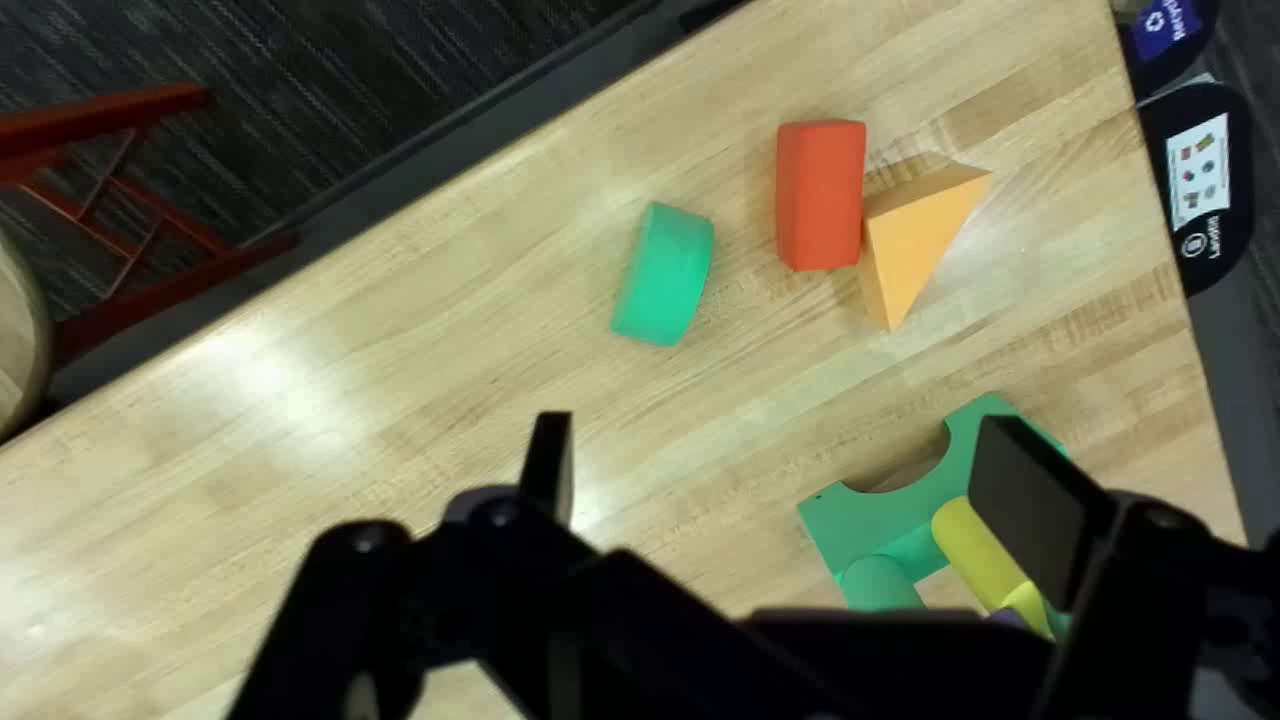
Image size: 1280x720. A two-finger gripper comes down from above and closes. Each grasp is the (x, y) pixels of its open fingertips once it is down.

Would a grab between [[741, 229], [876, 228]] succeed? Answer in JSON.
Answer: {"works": false, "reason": "blocked"}

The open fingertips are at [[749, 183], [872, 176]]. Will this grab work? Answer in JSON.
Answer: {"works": true}

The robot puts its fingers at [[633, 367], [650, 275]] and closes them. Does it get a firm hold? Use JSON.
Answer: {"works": false, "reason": "finger_hits_object"}

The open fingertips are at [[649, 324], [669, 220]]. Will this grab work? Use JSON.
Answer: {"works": false, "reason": "too_narrow"}

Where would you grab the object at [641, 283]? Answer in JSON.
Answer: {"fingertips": [[629, 343], [694, 203]]}

